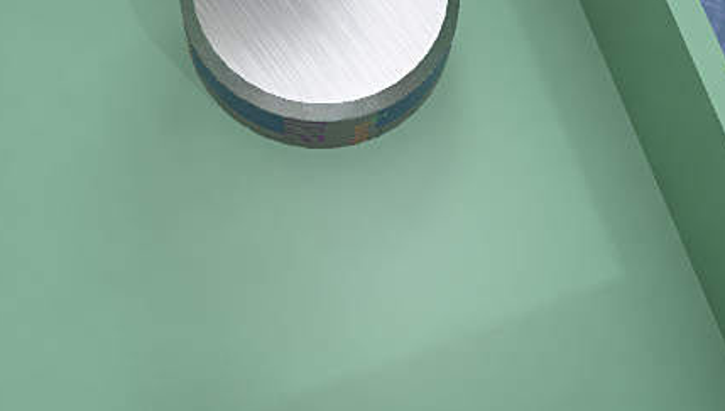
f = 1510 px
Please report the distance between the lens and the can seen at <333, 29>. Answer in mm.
It's about 454 mm away.
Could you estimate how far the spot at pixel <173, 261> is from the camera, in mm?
469 mm.
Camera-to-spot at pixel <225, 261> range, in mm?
Maybe 470 mm.
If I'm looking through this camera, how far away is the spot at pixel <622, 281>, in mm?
That's 473 mm.
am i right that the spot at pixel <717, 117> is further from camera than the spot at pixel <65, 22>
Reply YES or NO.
NO.
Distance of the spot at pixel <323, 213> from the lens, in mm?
475 mm or so.
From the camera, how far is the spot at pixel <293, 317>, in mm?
Around 466 mm.
